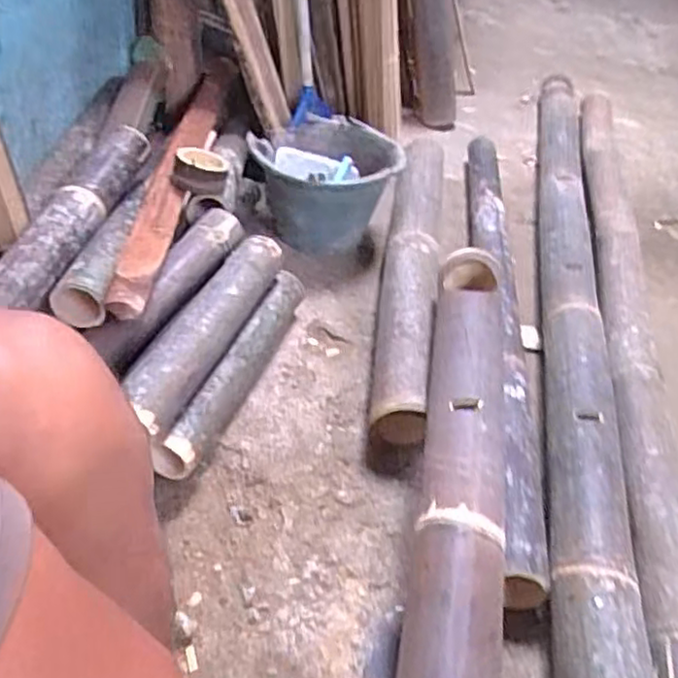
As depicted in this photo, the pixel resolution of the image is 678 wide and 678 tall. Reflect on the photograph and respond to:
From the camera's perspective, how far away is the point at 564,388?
0.868 m

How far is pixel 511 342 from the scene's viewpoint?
37.93 inches

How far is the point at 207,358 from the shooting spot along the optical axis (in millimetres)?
809

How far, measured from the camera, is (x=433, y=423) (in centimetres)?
74.7

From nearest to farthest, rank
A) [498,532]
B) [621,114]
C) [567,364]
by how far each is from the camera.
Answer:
[498,532]
[567,364]
[621,114]

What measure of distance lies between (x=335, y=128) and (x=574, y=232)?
0.460 m

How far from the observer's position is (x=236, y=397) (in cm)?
85.4

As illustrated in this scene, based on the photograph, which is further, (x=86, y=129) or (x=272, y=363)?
(x=86, y=129)

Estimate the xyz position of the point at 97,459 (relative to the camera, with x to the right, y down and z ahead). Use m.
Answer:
(-0.105, 0.053, 0.290)

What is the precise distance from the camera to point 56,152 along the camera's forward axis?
3.493 ft

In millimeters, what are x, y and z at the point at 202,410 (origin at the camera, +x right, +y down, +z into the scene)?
(-161, 84, 788)

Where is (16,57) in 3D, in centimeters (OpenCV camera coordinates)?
(-47.1, -41.2, 97.4)

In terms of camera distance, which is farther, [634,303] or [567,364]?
[634,303]

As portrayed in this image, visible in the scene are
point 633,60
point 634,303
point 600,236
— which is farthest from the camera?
point 633,60

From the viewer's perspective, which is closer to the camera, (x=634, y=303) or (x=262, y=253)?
(x=262, y=253)

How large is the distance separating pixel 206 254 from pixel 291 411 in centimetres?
25.3

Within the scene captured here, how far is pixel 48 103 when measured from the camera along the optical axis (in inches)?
41.45

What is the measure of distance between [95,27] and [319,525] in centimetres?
94.3

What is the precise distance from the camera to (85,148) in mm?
1107

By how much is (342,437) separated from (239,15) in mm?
735

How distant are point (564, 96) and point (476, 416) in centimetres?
127.0

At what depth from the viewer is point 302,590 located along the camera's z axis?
2.320 feet

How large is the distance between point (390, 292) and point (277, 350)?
0.197 m
